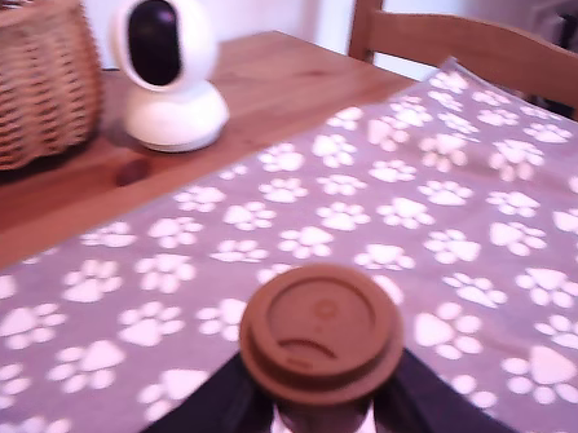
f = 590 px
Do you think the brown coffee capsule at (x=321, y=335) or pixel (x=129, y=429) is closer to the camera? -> Looks like the brown coffee capsule at (x=321, y=335).
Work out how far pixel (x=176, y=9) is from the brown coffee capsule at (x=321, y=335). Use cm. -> It comes to 36.7 centimeters.
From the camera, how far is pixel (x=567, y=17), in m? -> I'd say 1.161 meters.
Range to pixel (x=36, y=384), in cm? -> 27.3 centimeters.
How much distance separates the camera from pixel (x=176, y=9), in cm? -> Its depth is about 42.1 centimeters.
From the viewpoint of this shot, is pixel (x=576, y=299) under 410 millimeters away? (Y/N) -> Y.
